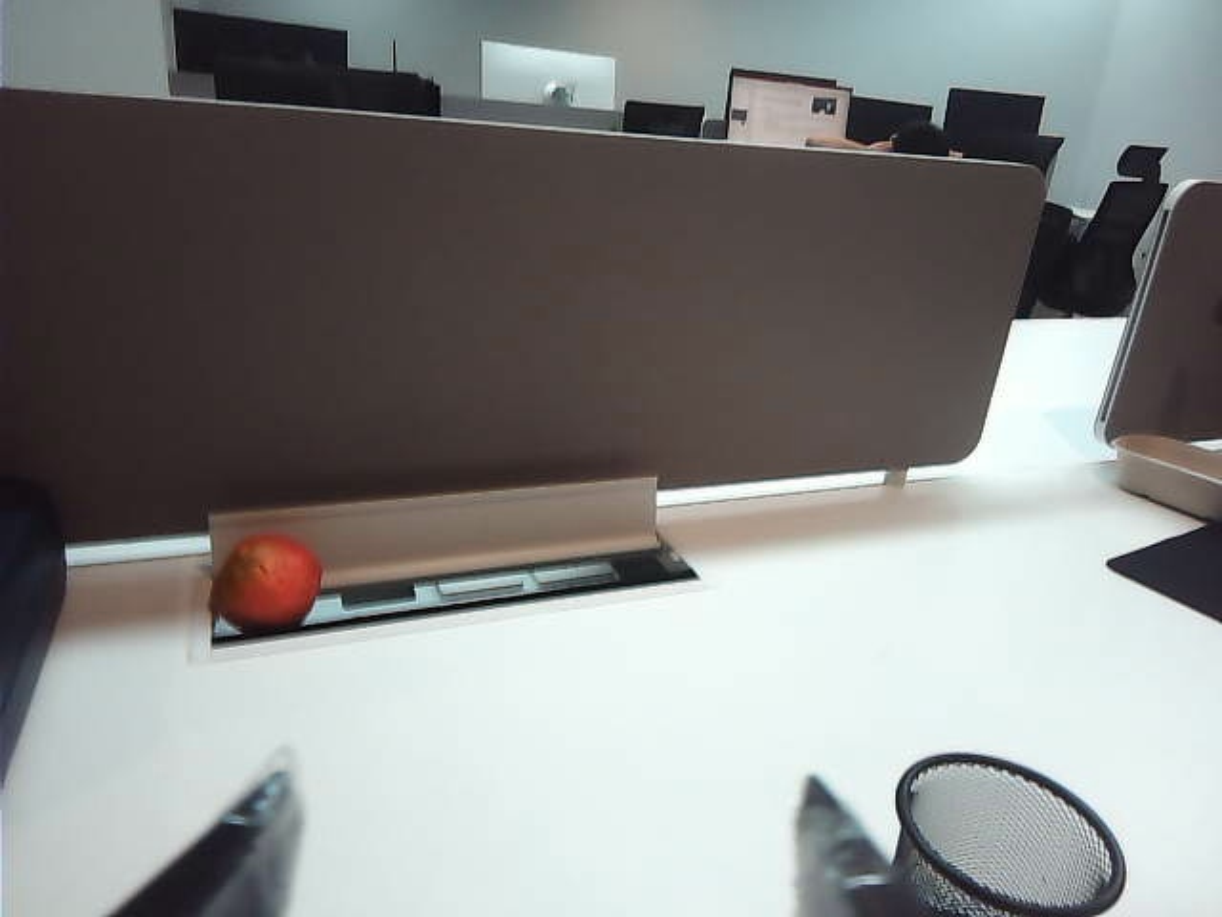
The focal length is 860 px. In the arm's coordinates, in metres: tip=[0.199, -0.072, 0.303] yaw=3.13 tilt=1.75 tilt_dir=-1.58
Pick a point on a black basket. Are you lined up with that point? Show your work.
Black basket: pixel (995, 839)
Going straight down, the gripper lands: below the picture
Offset right in the picture ≈ 0.184 m
Offset up in the picture ≈ 0.246 m
Picture right, in the arm's axes = (cos(yaw), sin(yaw)) = (cos(3.13), sin(3.13)) = (-1.000, 0.012)
Picture up, in the arm's axes = (-sin(yaw), cos(yaw)) = (-0.012, -1.000)
Move = offset right × picture right + offset up × picture up = 0.184 × (-1.000, 0.012) + 0.246 × (-0.012, -1.000) = (-0.187, -0.244) m
New position = tip + move = (0.199, -0.072) + (-0.187, -0.244) = (0.012, -0.316) m
Distance to move = √((-0.187)² + (-0.244)²) = 0.307 m
Lined up (within 0.02 m)? 0.307 ≥ 0.02, so no
